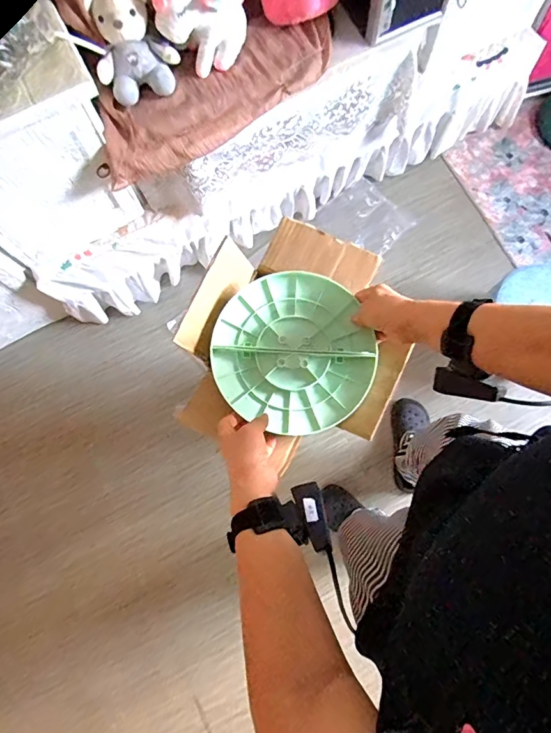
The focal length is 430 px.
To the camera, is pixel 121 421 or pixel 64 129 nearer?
pixel 64 129

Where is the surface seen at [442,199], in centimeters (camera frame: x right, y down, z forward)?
(57.7, -58.0, 148.8)

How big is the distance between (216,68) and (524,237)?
1.141 meters

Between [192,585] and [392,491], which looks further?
[192,585]

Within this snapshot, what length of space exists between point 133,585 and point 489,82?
1.924 metres

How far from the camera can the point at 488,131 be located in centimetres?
154.2

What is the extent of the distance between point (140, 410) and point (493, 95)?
61.87 inches

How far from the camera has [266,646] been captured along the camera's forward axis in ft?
1.101

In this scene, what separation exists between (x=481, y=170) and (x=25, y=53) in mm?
1426

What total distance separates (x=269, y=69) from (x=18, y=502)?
1.453 metres

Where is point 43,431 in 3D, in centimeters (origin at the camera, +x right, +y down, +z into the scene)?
(-79.5, 22.3, 146.6)

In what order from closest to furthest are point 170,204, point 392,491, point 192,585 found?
point 170,204 < point 392,491 < point 192,585

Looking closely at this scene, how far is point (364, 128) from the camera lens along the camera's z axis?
121.0 centimetres

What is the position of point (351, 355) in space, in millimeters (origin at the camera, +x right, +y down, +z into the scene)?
(105, -15, 598)

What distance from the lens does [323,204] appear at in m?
1.478

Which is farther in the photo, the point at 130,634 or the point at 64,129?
the point at 130,634

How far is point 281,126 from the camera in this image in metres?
0.998

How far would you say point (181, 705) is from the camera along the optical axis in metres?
1.281

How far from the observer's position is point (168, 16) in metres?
0.797

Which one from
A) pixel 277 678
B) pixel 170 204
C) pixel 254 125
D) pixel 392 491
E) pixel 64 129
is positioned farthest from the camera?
pixel 392 491

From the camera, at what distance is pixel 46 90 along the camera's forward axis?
0.750 m

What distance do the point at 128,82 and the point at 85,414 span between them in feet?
3.374

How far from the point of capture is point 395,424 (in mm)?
1309
